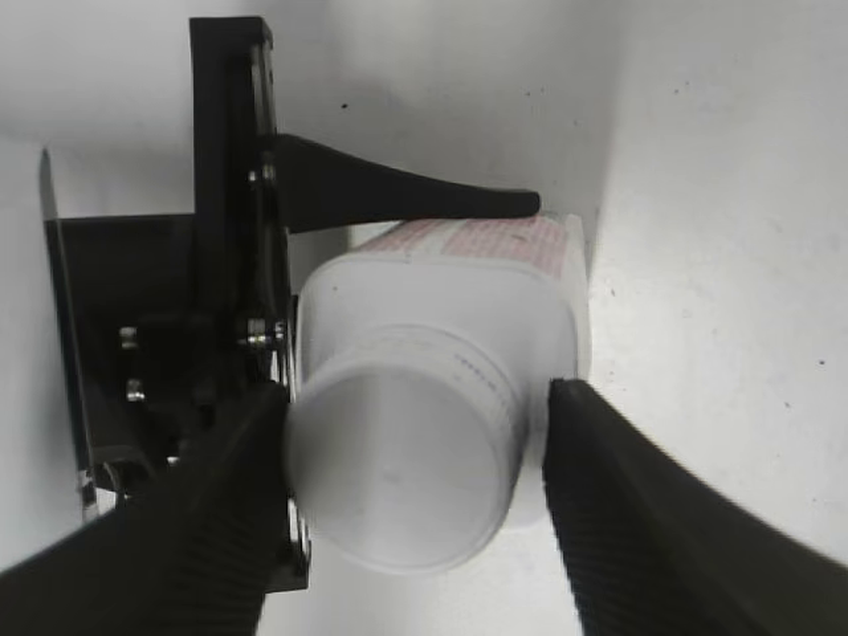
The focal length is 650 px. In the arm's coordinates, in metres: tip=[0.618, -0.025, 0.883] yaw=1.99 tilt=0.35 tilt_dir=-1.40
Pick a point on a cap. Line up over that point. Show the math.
Cap: pixel (404, 457)
Spot straight below the gripper: (421, 429)
Offset right in the picture ≈ 0.006 m (as if seen from straight overhead; perspective puts the point's pixel left of the landing spot)
Offset up in the picture ≈ 0.011 m (as if seen from straight overhead; perspective puts the point's pixel below the landing spot)
Picture right, in the arm's axes = (cos(yaw), sin(yaw)) = (cos(1.99), sin(1.99)) = (-0.407, 0.913)
Picture up, in the arm's axes = (-sin(yaw), cos(yaw)) = (-0.913, -0.407)
Move = offset right · picture right + offset up · picture up = 0.006 · (-0.407, 0.913) + 0.011 · (-0.913, -0.407) = (-0.012, 0.001) m
Goal = tip + move = (0.618, -0.025) + (-0.012, 0.001) = (0.606, -0.024) m
Length of the move = √((-0.012)² + 0.001²) = 0.012 m
Lined up already (within 0.02 m)? 0.012 < 0.02, so yes
